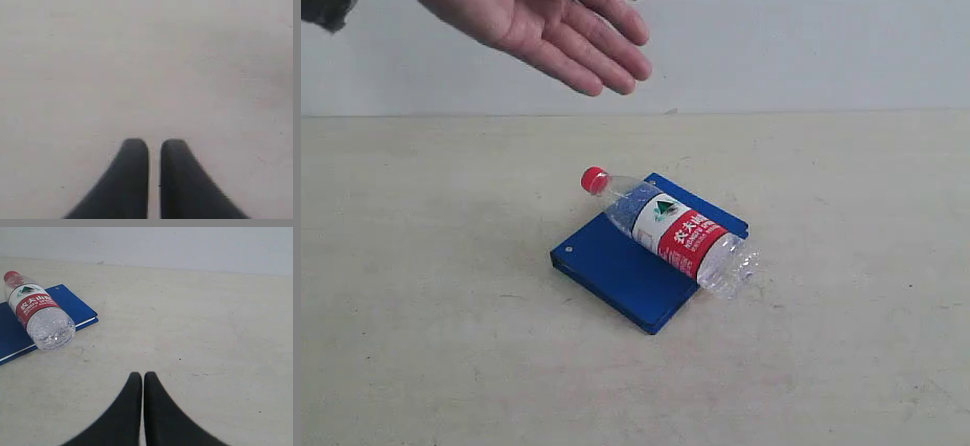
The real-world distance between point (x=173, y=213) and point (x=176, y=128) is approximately 28.6 centimeters.
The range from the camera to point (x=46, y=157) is 34.9 centimeters.
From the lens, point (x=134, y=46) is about 45.5 centimeters away.
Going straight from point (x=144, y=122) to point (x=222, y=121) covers 6.2 centimeters.
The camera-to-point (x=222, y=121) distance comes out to 38.2 centimeters.
